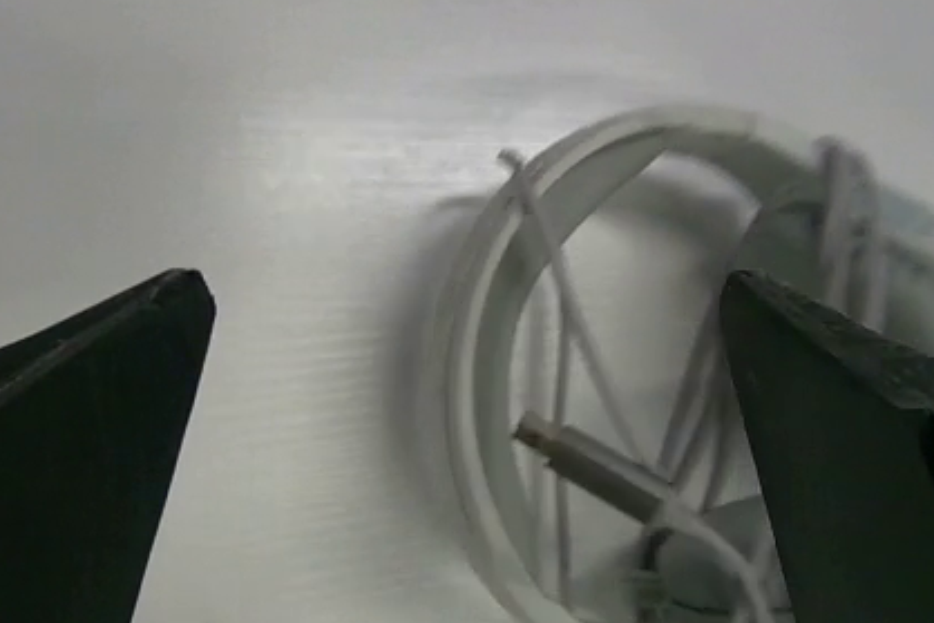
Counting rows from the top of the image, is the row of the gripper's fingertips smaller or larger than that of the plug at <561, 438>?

smaller

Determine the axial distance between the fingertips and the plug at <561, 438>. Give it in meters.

0.019 meters

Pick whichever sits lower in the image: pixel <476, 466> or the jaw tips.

pixel <476, 466>

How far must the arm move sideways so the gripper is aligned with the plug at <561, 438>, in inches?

1.0 inches right

